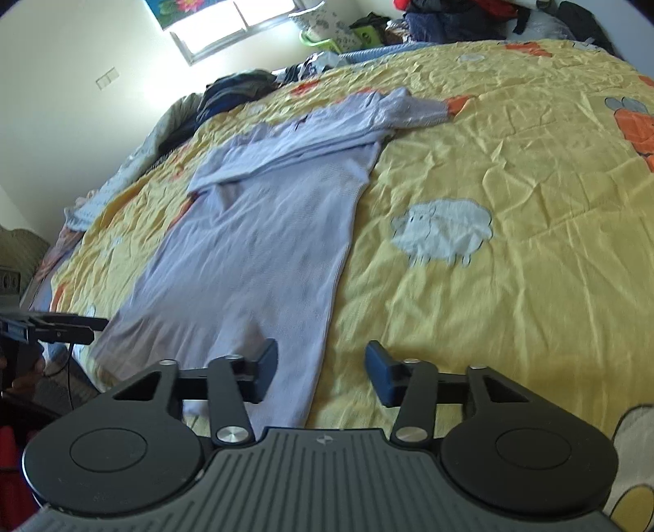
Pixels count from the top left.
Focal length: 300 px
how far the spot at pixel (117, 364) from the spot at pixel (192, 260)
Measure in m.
0.143
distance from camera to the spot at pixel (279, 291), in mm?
223
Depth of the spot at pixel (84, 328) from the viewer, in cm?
25.7
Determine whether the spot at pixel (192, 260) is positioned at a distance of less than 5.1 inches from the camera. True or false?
False
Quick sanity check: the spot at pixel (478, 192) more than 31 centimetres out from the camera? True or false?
False
